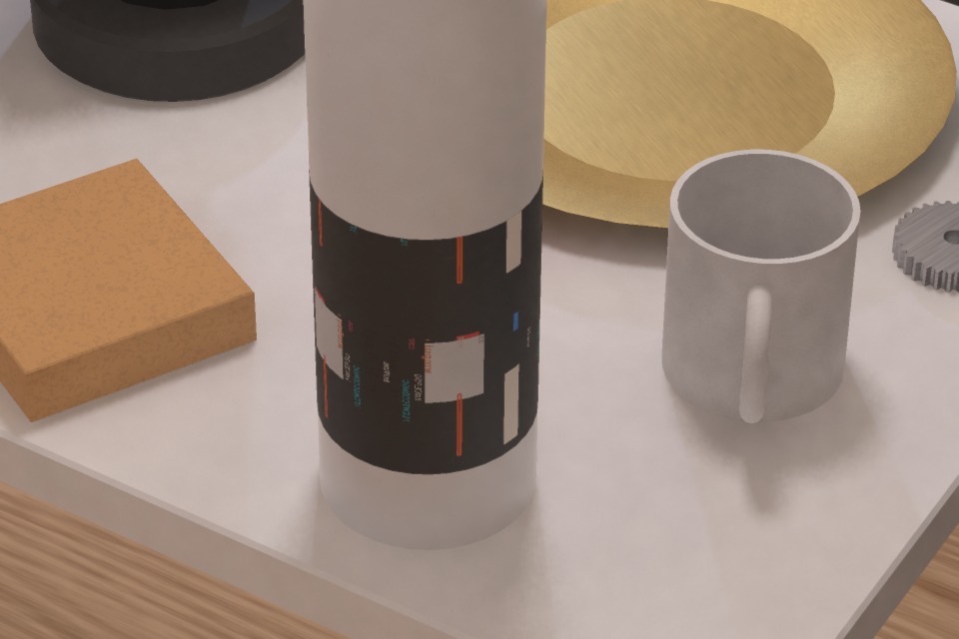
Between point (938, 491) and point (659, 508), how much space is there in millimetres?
114

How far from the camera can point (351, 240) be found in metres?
1.184

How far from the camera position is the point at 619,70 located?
1522 millimetres

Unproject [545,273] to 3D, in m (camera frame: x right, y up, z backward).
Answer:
(0.029, 0.020, -1.407)

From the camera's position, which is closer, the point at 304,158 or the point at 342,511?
the point at 342,511

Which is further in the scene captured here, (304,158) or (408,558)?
(304,158)

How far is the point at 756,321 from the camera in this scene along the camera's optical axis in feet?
4.162

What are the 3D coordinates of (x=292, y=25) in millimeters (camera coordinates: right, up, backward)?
(-88, 138, -1511)

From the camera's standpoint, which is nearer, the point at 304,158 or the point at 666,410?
the point at 666,410

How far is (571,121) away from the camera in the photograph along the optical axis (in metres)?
1.489

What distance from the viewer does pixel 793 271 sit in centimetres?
128.2

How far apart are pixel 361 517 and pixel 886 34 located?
1.359ft

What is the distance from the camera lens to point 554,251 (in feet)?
4.657

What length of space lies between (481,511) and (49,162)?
0.321 meters

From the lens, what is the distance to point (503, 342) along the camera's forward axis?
1217 millimetres

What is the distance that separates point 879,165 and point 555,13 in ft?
0.654

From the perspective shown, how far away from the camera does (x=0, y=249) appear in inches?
54.08
